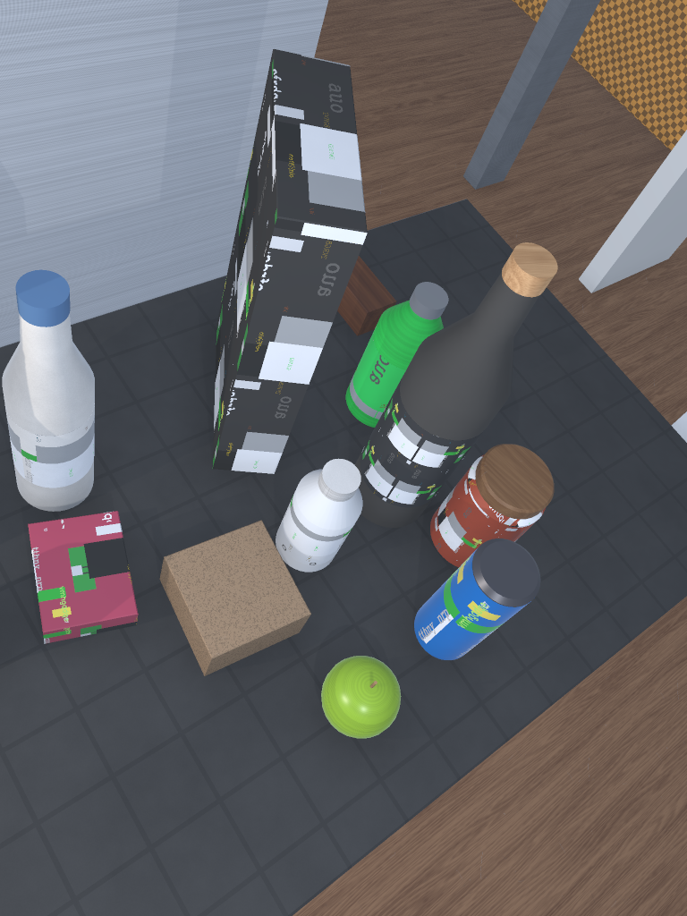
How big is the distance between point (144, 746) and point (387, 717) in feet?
0.58

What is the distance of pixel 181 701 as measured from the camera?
0.60 meters

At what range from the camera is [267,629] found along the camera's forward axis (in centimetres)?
59.8

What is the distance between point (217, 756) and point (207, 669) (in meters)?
0.06

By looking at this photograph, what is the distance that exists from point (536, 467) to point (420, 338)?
0.475 feet

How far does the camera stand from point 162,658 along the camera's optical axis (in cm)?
61.2

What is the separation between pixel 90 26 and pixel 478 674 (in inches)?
31.95

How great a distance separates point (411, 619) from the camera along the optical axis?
2.244 feet

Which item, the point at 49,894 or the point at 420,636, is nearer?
the point at 49,894

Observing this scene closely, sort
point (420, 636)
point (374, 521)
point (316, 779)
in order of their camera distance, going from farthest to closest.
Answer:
1. point (374, 521)
2. point (420, 636)
3. point (316, 779)

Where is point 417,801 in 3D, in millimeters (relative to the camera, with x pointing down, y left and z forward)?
(260, -56, 607)

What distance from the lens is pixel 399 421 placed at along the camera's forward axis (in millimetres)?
618

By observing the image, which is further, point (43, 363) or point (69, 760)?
point (69, 760)

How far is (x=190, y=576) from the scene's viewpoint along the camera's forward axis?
1.981 ft

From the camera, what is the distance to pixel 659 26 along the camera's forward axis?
283.7 cm

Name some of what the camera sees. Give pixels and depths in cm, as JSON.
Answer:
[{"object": "bottle", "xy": [394, 351], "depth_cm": 68.9}]

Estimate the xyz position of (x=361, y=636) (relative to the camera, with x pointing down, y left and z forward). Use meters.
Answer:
(0.148, -0.015, 0.664)

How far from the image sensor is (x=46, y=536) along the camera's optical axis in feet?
2.00
